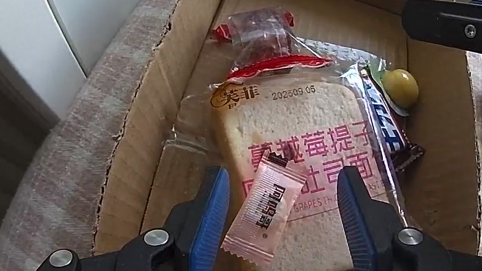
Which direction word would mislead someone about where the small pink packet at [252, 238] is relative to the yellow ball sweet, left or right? right
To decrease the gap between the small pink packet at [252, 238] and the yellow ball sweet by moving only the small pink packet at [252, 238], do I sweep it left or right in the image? right
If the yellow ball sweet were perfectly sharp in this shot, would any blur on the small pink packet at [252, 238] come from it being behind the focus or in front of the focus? in front of the focus
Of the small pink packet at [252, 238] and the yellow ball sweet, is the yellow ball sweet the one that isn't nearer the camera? yes
